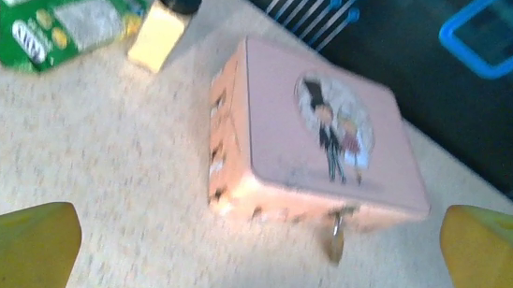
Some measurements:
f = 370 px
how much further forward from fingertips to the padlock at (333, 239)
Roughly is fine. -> 212 millimeters.
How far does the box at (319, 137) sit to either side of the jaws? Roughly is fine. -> Right by 63 millimeters.
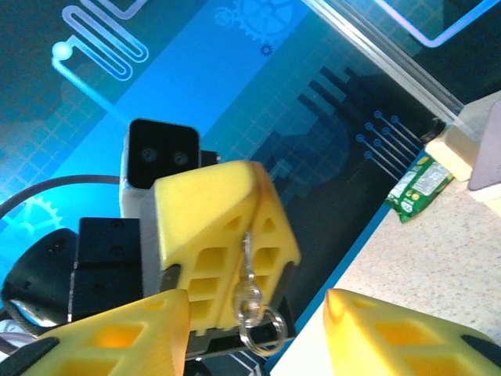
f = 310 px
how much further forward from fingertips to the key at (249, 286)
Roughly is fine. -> 11 millimeters.
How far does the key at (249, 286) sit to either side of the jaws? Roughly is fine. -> Left by 2 millimeters.
